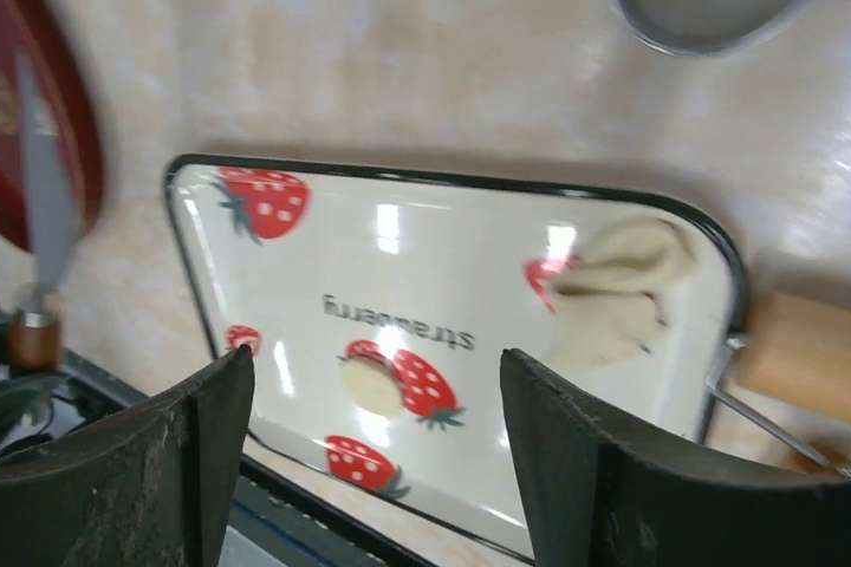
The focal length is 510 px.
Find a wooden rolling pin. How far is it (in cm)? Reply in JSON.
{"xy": [816, 354], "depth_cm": 18.1}
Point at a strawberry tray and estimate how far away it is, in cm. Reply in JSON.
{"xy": [381, 274], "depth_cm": 31.3}
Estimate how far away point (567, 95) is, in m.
0.21
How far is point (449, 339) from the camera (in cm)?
30.8
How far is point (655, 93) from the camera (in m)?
0.20
